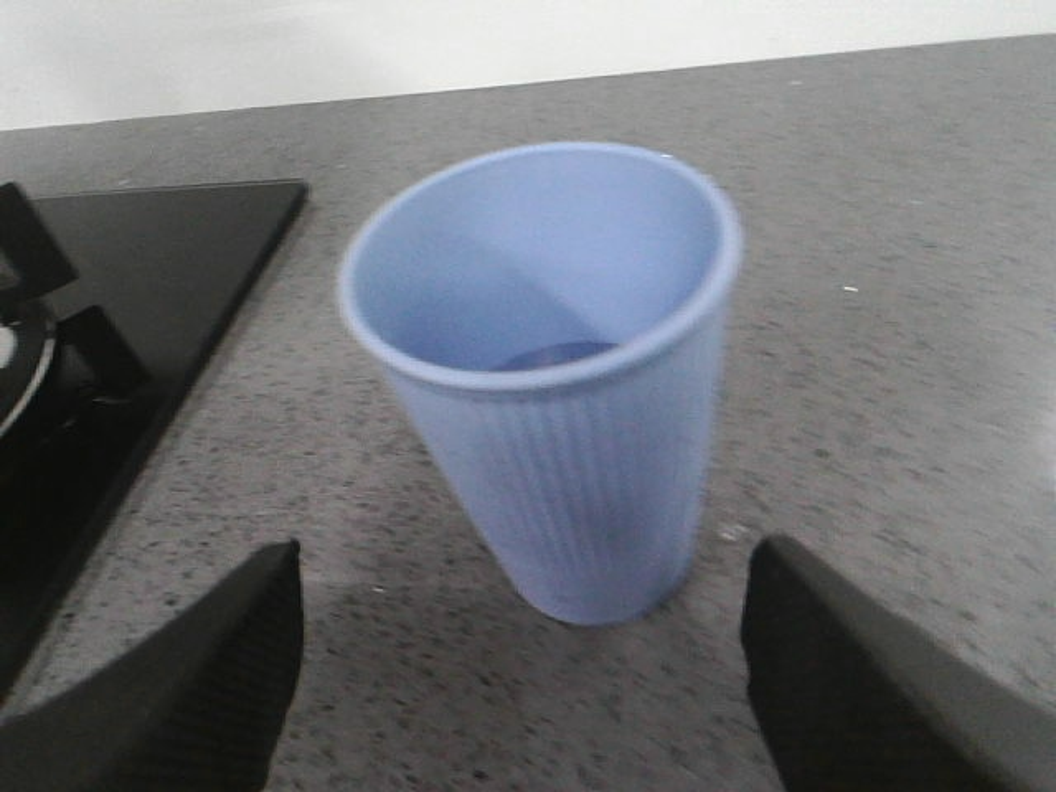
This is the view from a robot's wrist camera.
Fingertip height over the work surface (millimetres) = 100
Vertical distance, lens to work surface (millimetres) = 203
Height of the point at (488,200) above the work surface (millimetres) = 98
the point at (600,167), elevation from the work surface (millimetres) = 103
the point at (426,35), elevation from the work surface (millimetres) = 33
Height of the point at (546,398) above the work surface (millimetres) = 102
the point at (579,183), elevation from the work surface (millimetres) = 99
